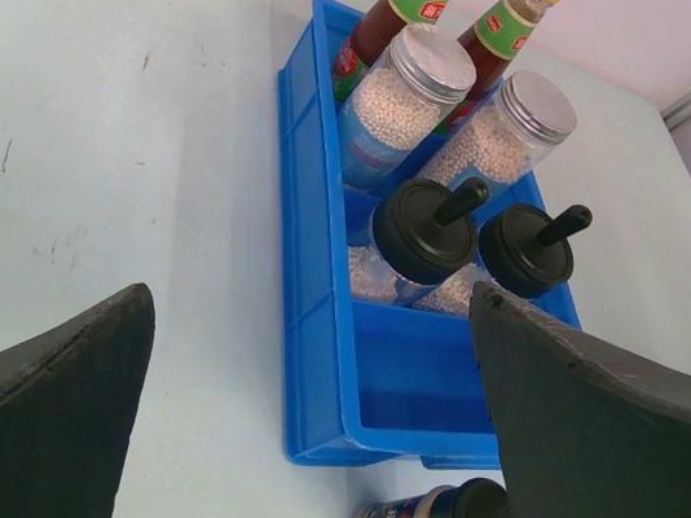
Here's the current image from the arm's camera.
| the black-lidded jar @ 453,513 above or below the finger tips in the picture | below |
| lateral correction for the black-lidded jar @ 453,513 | right |
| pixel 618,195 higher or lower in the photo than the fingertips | higher |
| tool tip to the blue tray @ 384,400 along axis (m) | 0.072 |
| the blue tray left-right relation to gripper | right |
